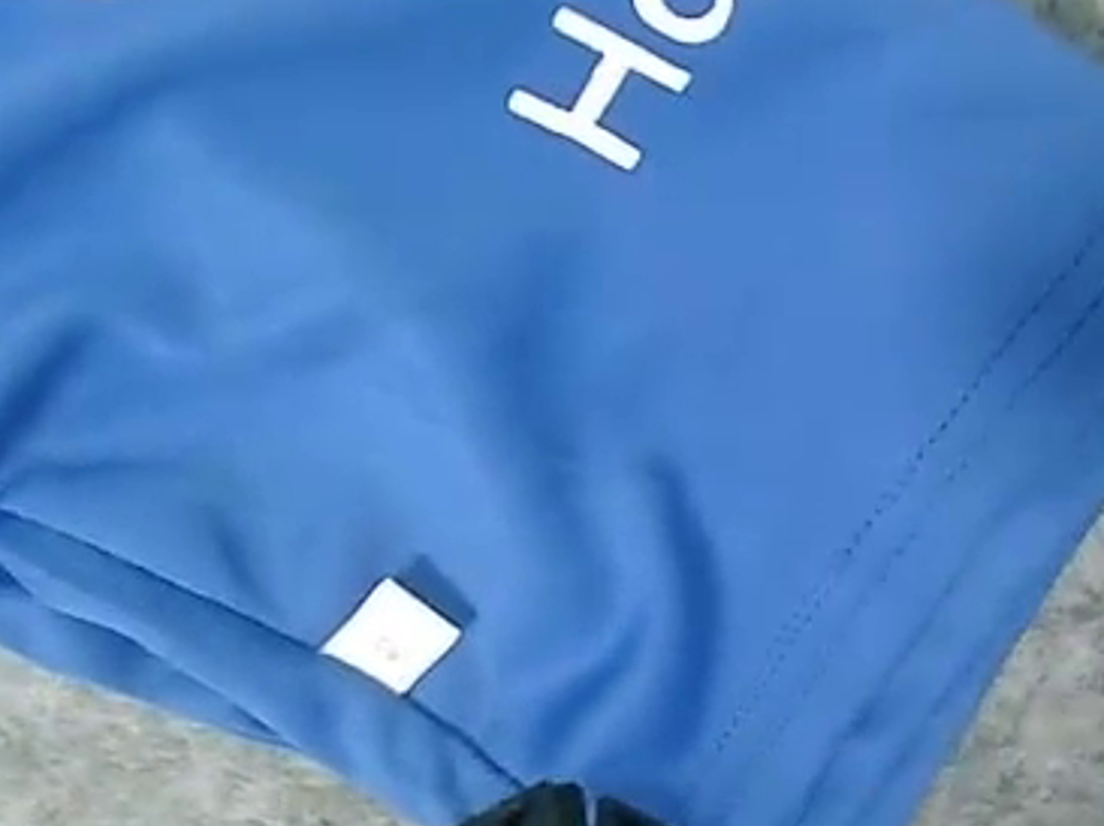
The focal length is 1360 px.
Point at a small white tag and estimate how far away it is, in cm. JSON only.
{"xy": [393, 637], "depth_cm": 21.4}
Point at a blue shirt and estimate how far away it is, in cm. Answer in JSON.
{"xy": [634, 272], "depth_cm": 19.9}
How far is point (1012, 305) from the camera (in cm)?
20.2
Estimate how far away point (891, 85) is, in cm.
18.8
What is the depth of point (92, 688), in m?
0.23
